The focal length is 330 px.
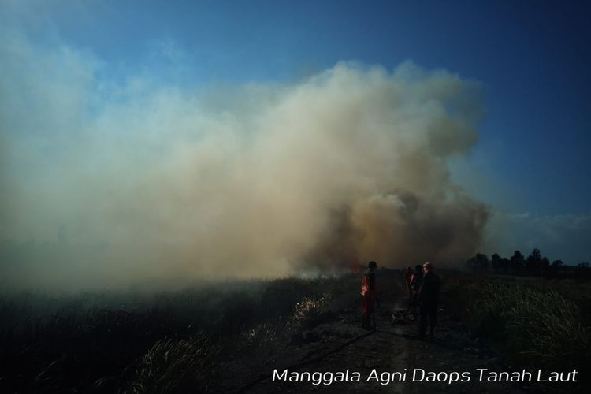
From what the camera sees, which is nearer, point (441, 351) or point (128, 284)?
point (441, 351)

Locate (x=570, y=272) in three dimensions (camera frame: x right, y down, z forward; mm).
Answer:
(62486, 17074, 75188)

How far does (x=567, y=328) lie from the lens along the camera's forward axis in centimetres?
852

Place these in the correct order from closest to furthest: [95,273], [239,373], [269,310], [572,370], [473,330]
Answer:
[572,370]
[239,373]
[473,330]
[269,310]
[95,273]

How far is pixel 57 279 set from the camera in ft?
103

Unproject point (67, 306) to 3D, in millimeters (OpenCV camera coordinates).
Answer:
(-10536, 5040, 15305)

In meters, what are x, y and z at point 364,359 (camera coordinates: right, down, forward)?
(2.13, 5.04, 10.26)

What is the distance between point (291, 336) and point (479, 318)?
8044 mm

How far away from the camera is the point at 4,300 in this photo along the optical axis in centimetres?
1471

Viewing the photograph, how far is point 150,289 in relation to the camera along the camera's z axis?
1060 inches

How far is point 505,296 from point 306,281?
24226 millimetres

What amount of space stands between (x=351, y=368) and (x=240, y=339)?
6.72 meters

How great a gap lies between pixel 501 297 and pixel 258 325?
11.3 metres

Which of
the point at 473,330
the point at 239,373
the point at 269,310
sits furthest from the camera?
the point at 269,310

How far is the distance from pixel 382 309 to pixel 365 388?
46.2 feet

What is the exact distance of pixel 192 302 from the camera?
778 inches

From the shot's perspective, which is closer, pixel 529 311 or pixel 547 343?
pixel 547 343

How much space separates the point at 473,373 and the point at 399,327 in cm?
638

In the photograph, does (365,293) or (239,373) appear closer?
(239,373)

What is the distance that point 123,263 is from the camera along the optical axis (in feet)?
141

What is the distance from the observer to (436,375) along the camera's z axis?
8750mm

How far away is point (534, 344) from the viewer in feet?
30.6

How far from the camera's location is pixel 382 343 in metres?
12.2
